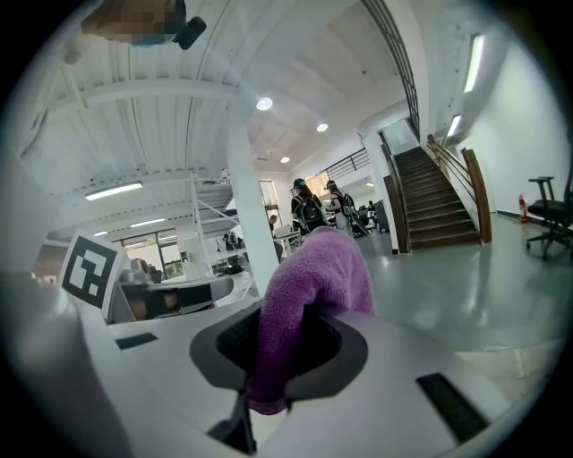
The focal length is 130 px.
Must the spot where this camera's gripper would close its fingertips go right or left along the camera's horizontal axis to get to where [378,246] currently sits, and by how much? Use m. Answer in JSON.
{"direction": "right", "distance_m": 2.042}

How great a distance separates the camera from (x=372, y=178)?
501.0 centimetres

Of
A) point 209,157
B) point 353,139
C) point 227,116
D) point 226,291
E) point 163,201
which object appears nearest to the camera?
point 226,291

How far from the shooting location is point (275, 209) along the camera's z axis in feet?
25.45

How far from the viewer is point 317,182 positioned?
698.0cm

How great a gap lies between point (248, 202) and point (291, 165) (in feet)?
24.64

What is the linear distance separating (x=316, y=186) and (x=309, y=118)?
3.42 meters

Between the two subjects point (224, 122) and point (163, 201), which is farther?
point (163, 201)

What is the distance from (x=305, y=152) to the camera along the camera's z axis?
6.86 m

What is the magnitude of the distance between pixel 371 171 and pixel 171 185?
22.424 ft

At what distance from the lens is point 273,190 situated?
779.5 cm

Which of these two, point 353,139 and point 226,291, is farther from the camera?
point 353,139

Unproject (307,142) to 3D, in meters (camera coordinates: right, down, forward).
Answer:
(1.241, -4.778, 6.539)

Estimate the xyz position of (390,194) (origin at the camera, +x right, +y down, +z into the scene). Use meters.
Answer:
(1.648, -0.559, 1.749)

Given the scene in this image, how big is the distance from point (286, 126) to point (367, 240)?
5912mm

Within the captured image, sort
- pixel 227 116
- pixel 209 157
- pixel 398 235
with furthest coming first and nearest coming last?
pixel 209 157 → pixel 398 235 → pixel 227 116

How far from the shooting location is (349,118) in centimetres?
464.2

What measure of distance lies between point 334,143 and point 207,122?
6262mm

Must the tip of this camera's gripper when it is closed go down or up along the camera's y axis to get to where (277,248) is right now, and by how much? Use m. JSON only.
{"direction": "down", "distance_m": 0.150}

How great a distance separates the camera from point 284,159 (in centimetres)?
682.7

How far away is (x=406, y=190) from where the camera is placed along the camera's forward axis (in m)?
2.53

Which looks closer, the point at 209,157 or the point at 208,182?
the point at 208,182

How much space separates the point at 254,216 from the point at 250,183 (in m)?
0.37

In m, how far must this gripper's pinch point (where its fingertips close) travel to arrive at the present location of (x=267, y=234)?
1.34

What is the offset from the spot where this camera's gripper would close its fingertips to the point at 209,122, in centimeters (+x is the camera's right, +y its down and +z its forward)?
(-103.6, -153.9, 132.1)

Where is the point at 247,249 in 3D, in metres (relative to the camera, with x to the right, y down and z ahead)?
(-0.410, 0.207, 1.457)

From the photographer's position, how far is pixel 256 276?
1423 millimetres
